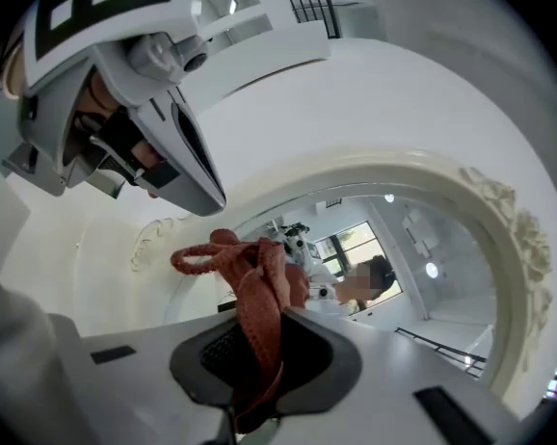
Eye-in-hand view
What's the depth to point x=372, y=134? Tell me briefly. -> Roughly 17.8 centimetres from the viewpoint.
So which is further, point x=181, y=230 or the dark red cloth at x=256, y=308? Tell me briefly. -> Probably point x=181, y=230.
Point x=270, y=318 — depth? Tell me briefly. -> 7.6 centimetres, roughly.
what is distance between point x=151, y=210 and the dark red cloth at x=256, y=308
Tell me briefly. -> Roughly 38.1 centimetres.
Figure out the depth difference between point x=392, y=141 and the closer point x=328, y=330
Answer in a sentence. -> It's 10.1 centimetres deeper.
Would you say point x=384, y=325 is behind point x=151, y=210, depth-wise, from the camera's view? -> yes
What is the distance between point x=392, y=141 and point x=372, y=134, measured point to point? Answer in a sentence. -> It's about 3.2 centimetres.
